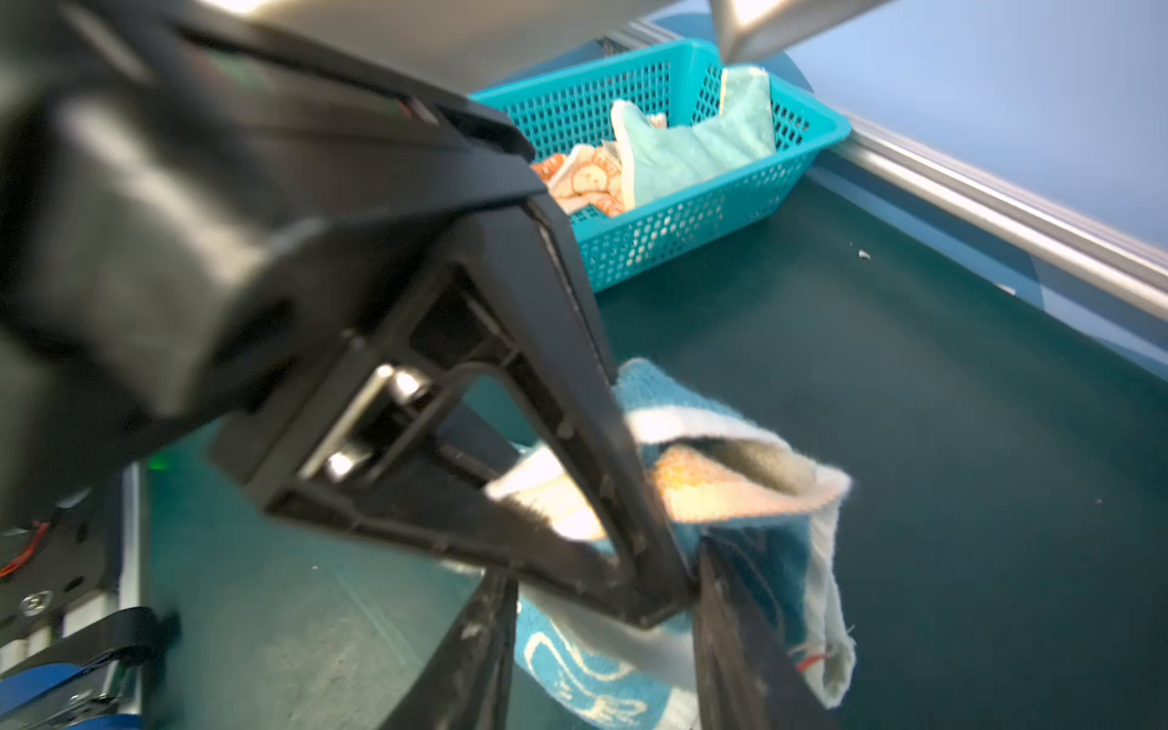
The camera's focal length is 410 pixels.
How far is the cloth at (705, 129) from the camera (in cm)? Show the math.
Real size ≈ 17.1 cm
Edge pixels: (619, 156), (771, 110)
Size in the image = √((771 - 619)² + (156 - 110)²) = 159 px
Distance from the camera = focal length · real size / size in the image = 410 · 17.1 / 159 = 44.1 cm
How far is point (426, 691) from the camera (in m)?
0.061
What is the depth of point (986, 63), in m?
0.350
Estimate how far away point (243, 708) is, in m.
0.239
